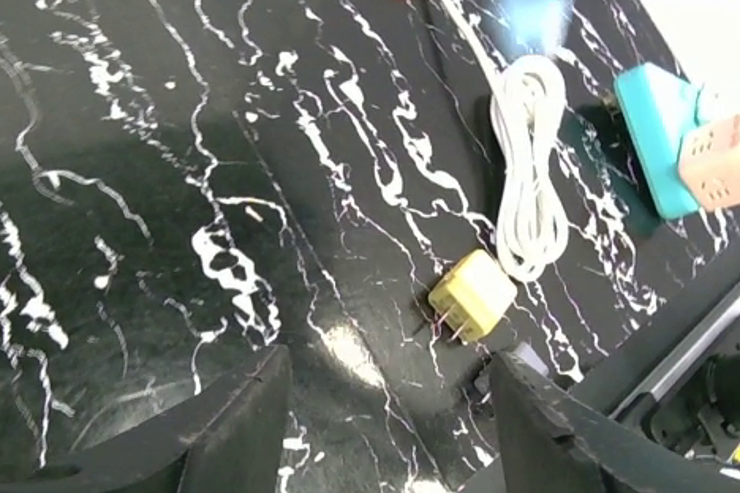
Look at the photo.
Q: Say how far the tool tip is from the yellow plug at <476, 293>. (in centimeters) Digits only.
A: 24
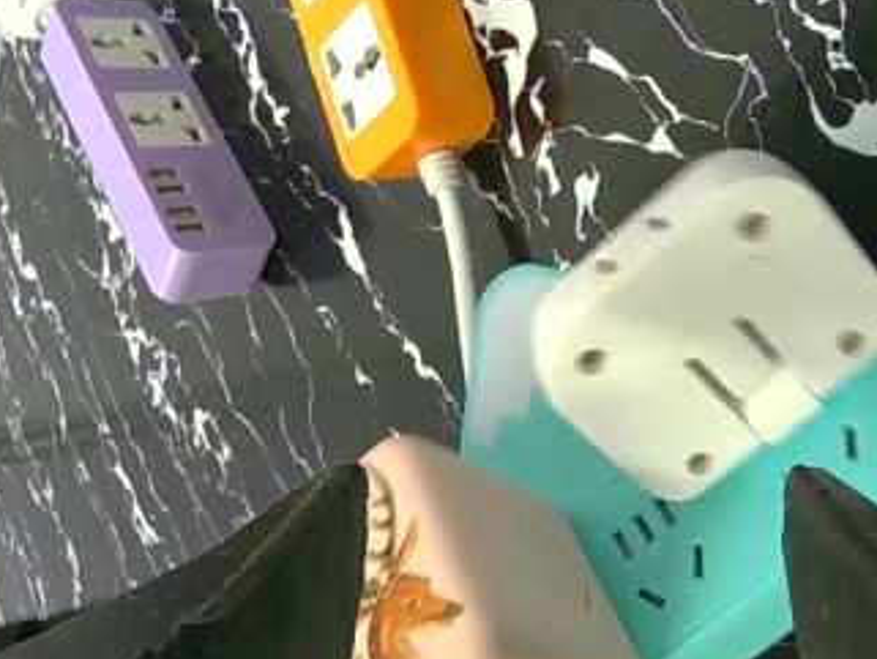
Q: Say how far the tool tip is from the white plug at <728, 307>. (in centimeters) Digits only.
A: 6
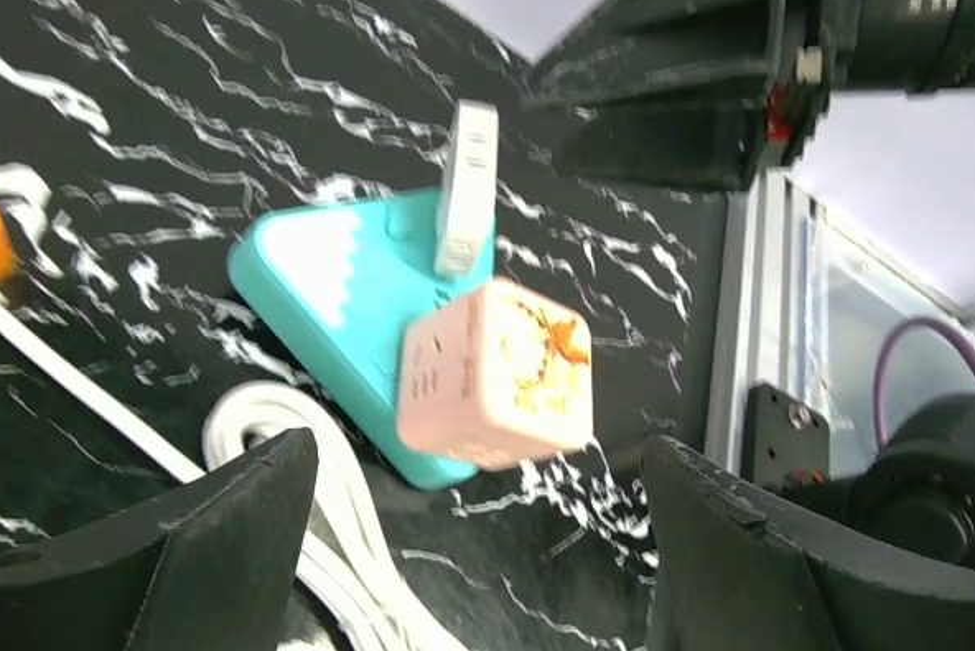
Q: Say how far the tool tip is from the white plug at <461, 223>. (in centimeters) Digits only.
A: 13
